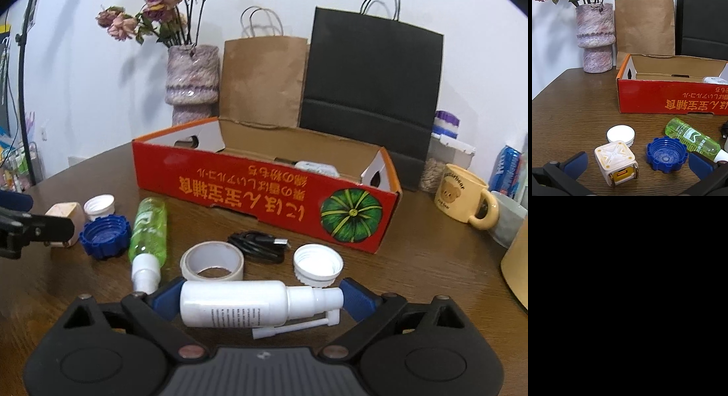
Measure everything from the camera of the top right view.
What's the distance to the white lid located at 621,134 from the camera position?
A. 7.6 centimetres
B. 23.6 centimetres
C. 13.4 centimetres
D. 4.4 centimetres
B
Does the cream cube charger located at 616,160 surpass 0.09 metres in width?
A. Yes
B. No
B
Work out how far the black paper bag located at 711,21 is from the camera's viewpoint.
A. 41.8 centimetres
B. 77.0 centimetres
A
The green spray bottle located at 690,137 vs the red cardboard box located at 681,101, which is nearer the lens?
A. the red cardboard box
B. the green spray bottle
B
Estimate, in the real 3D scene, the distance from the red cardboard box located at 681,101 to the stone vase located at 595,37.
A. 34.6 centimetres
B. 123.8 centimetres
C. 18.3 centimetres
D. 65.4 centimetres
A
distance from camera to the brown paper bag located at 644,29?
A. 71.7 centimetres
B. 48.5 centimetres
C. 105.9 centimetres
B
